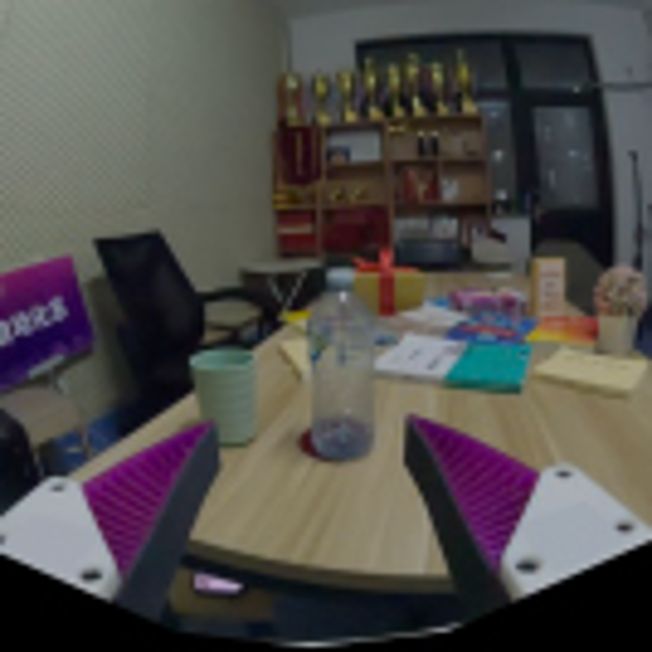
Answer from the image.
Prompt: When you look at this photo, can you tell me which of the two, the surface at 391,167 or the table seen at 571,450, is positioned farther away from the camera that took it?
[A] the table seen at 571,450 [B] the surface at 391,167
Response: B

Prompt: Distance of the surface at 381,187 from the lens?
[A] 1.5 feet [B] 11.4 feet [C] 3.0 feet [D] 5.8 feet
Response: B

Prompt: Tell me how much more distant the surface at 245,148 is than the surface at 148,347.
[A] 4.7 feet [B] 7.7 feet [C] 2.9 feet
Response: A

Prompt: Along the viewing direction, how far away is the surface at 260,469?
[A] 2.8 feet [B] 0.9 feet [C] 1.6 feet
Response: C

